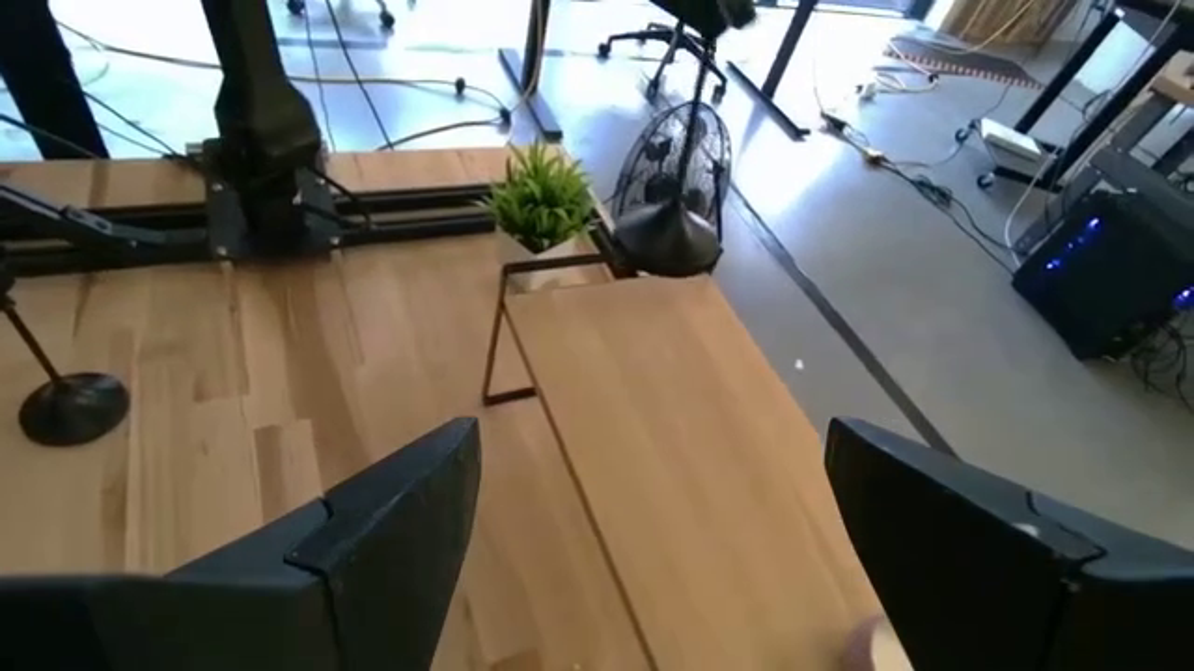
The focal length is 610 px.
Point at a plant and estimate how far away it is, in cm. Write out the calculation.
Pixel: (541, 205)
Opposite edges: (505, 171), (582, 228)
Size in the image = √((582 − 505)² + (228 − 171)²) = 96 px
True size ≈ 10.2 cm
Depth = focal length × true size ÷ size in the image = 610 × 10.2 ÷ 96 = 64.8 cm
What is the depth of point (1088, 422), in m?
2.138
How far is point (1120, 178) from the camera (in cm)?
234.6
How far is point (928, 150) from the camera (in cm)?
335.3
